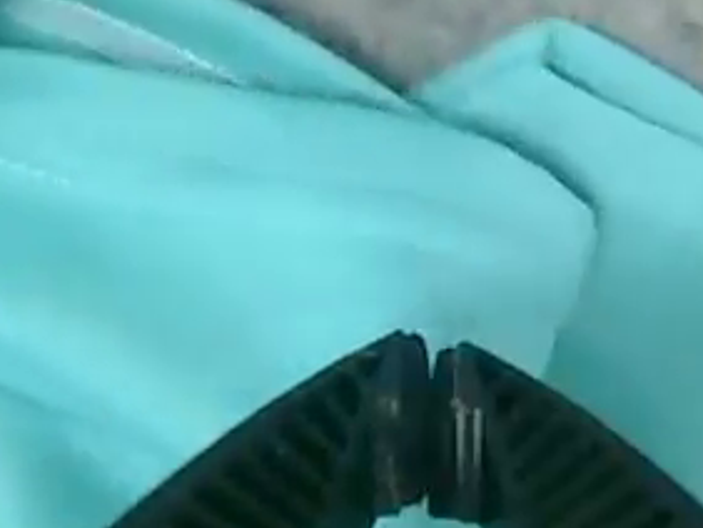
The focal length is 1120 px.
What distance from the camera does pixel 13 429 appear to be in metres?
0.160

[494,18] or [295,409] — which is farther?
[494,18]

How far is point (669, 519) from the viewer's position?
0.326 feet

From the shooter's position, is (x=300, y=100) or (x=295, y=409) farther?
(x=300, y=100)

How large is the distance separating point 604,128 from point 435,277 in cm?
3.9

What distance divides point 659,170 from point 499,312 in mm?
37

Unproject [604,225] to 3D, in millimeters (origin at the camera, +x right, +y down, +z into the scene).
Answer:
(40, -6, 176)

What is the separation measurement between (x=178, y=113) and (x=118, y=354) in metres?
0.033

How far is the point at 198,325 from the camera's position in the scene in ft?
0.510

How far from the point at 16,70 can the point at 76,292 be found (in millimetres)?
29

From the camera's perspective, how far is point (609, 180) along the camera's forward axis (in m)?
0.174

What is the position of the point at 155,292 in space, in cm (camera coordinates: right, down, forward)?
(-2.5, 0.4, 15.4)

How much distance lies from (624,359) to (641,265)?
16 millimetres

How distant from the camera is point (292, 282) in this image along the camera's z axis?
0.154m

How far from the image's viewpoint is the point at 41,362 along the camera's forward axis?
15.4cm

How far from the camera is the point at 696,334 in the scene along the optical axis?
182 mm

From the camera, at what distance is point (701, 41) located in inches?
6.80

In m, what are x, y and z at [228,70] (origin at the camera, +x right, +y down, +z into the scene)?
(-0.017, -0.027, 0.157)

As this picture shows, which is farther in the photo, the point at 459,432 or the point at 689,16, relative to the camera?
the point at 689,16

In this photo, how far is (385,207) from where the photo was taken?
0.502ft
